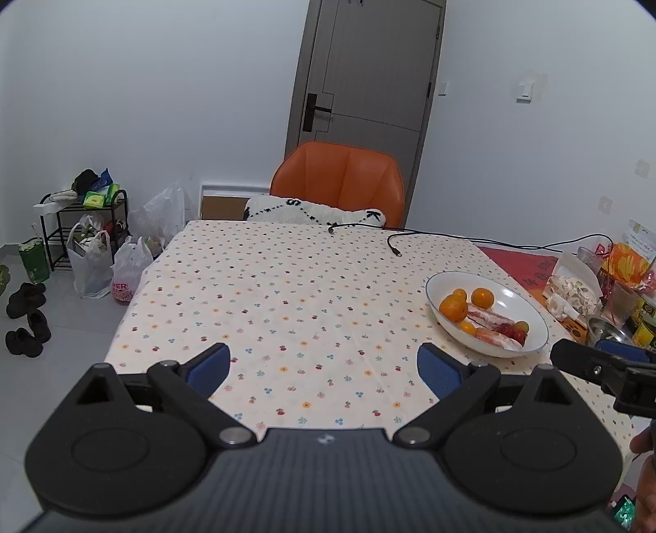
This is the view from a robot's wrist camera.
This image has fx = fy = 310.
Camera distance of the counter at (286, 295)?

Approx. 42.3 centimeters.

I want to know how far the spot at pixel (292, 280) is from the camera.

Approx. 46.0 centimeters.

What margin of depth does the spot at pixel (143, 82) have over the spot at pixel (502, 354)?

Approx. 97.5 centimeters.

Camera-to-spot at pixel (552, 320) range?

Approx. 45.4 centimeters.

